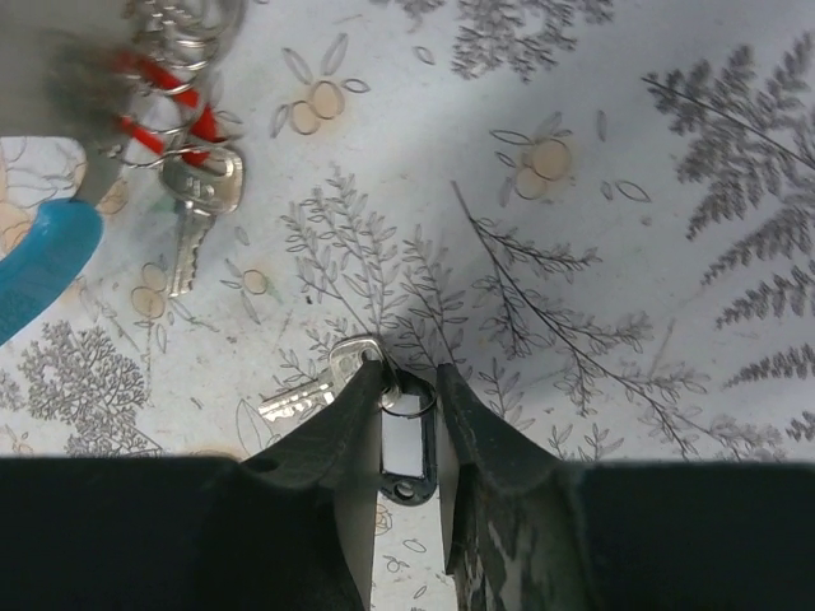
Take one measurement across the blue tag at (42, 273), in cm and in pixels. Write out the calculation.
Real size ≈ 1.8 cm
Endpoints: (11, 251), (64, 289)
Size in the image = √((64 - 11)² + (289 - 251)²) = 65 px
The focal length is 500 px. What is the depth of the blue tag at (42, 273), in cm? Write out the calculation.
Distance from the camera = focal length × real size / size in the image = 500 × 1.8 / 65 = 13.8 cm
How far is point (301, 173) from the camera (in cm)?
13.9
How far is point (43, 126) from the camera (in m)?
0.123
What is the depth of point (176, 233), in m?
0.154
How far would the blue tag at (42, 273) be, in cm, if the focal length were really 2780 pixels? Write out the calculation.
Distance from the camera = focal length × real size / size in the image = 2780 × 1.8 / 65 = 77.0 cm
